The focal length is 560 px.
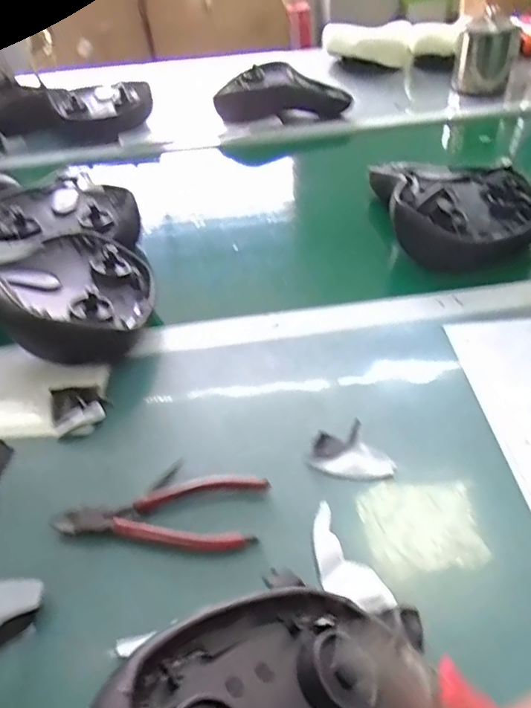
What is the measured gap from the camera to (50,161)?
100.9 centimetres

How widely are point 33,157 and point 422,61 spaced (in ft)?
3.030

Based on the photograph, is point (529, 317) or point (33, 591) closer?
point (33, 591)

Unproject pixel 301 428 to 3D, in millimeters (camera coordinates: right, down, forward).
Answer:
(31, 64, 480)

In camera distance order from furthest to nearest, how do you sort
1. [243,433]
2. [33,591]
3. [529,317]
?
[529,317] → [243,433] → [33,591]

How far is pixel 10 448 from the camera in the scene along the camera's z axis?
0.493 metres

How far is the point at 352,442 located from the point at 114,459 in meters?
0.201

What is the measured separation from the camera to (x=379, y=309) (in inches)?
23.79

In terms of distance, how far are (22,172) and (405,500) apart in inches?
35.75

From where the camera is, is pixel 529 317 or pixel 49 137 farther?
pixel 49 137

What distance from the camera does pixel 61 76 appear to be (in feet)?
3.977

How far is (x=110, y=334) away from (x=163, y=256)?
10.59 inches

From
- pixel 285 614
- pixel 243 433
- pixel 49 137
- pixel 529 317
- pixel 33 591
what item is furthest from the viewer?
pixel 49 137

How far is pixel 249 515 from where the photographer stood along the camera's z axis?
42.3 centimetres

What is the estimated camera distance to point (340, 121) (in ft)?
3.416

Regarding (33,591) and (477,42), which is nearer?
(33,591)

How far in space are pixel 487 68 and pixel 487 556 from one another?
3.464ft

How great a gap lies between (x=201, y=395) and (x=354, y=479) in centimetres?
16.0

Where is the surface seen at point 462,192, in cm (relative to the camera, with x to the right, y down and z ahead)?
(25.0, -20.5, 71.7)

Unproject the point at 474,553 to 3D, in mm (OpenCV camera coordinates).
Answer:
(145, 139, 391)

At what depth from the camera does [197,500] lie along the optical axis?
43.6 cm

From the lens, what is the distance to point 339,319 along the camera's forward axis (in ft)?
1.998

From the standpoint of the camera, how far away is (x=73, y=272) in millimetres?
607
